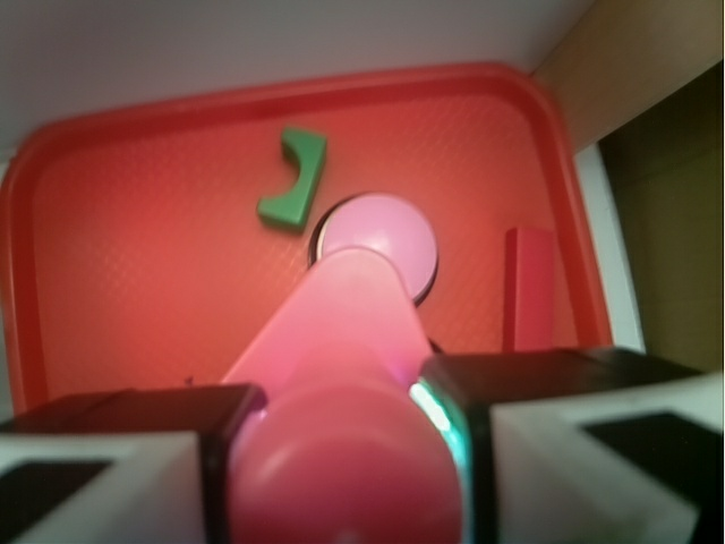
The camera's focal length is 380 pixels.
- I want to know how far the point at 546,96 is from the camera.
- ~10.7 inches
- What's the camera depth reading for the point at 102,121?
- ~9.7 inches
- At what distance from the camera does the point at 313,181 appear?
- ~9.4 inches
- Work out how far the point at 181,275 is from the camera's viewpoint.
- ~9.8 inches
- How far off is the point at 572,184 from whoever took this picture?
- ~10.5 inches
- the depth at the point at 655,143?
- ~9.9 inches
